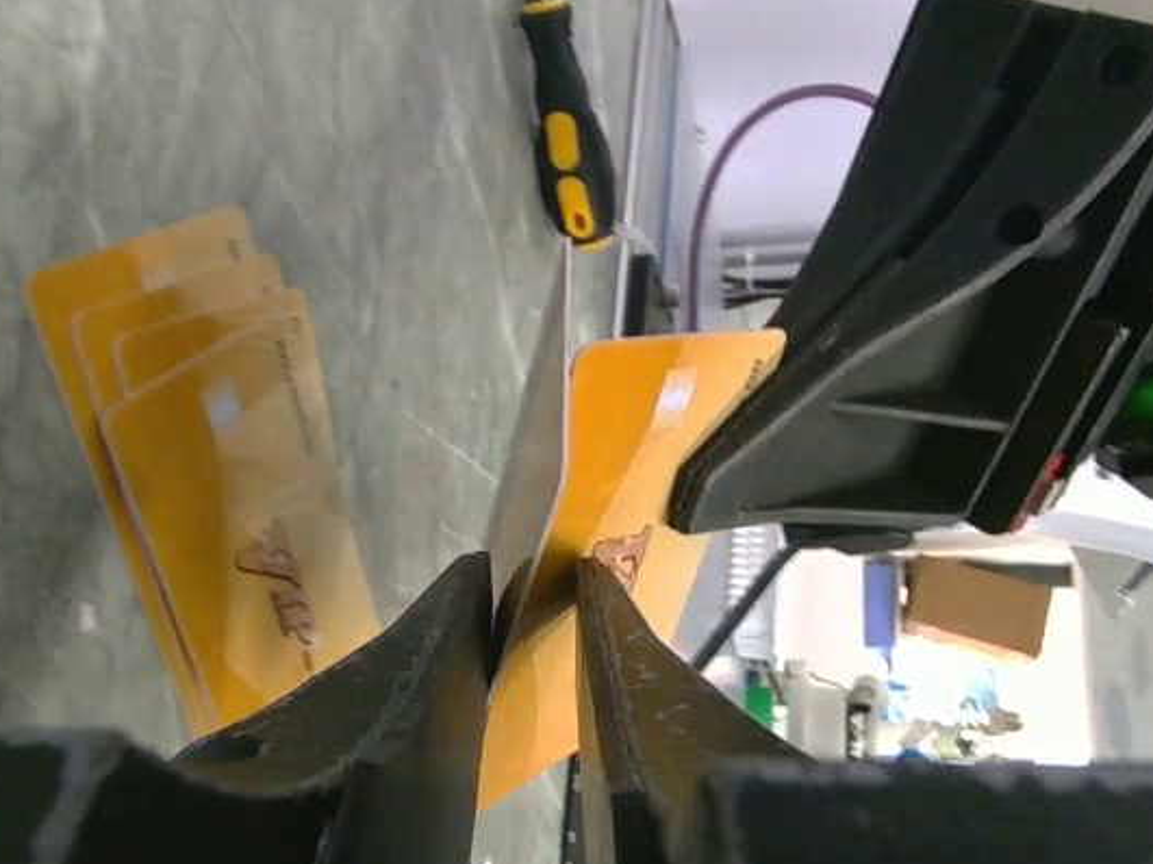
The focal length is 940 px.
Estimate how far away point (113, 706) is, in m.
0.14
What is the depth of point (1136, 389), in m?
0.28
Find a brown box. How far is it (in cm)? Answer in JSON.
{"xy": [976, 608], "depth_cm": 243.0}
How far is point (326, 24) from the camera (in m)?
0.20
